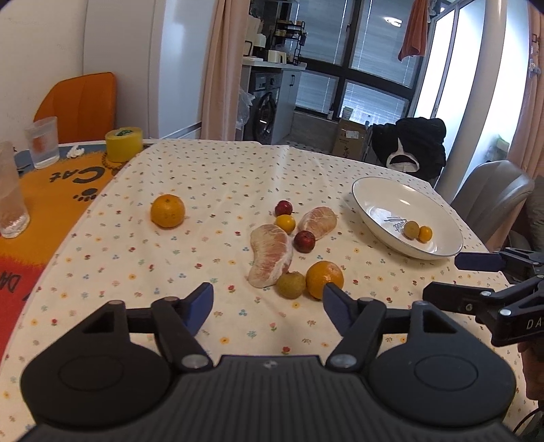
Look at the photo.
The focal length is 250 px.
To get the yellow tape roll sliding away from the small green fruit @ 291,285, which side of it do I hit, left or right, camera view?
right
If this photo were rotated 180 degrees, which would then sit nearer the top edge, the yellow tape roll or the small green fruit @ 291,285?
the small green fruit
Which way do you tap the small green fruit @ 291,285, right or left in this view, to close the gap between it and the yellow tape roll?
left
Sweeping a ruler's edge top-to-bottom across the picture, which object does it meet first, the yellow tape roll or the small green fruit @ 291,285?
the yellow tape roll
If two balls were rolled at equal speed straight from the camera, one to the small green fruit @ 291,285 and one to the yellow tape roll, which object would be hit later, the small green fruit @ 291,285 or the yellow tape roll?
the yellow tape roll
